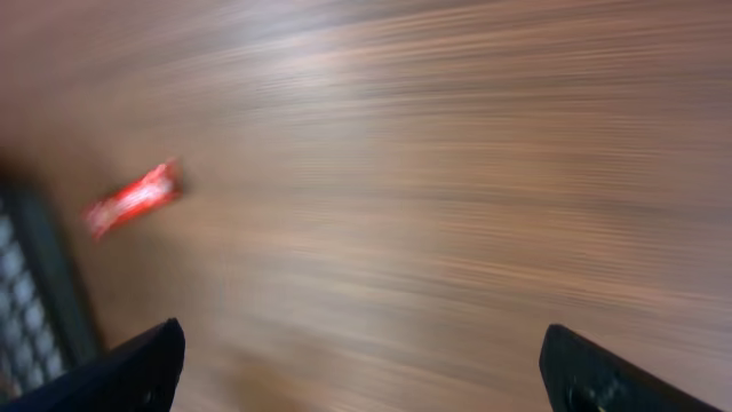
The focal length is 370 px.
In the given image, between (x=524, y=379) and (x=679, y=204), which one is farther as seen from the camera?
(x=524, y=379)

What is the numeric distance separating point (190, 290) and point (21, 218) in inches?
8.37

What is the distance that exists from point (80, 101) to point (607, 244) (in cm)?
43.5

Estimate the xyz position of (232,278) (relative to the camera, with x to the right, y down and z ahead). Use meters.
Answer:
(-0.115, 0.066, 0.329)

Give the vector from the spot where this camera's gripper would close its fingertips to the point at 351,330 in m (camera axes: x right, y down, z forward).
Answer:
(-0.008, 0.063, 0.193)

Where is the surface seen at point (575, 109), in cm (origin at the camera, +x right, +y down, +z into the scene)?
(10.4, -4.6, 17.9)

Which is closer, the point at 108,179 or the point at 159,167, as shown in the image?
the point at 159,167

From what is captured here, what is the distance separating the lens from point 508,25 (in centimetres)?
18.0

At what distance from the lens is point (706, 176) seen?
0.166 m

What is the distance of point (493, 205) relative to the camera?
211mm

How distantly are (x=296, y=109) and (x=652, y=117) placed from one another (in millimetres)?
194

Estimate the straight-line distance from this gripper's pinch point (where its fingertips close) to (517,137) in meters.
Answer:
0.146

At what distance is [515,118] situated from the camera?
19.2cm

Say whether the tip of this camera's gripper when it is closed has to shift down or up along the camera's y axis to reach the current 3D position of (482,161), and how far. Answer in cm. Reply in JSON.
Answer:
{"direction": "up", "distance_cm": 5.9}

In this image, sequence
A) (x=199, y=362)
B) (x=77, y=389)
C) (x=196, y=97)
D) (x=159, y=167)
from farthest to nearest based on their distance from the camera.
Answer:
1. (x=199, y=362)
2. (x=159, y=167)
3. (x=196, y=97)
4. (x=77, y=389)

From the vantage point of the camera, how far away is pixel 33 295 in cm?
40.9

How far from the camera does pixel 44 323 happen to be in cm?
42.1

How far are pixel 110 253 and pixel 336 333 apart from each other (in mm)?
283

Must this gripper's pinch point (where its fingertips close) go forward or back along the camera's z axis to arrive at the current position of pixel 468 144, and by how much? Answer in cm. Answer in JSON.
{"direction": "forward", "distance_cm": 11.1}

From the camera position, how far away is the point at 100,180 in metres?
0.369

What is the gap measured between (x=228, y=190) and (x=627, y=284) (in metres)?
0.273

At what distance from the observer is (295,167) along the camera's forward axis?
26.2cm

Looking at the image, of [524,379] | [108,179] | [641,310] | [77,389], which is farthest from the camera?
[108,179]

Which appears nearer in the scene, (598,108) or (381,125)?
(598,108)

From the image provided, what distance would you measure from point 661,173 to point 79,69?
437mm

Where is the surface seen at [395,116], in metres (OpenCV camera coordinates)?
(0.019, -0.052, 0.219)

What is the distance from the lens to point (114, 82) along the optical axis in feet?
1.033
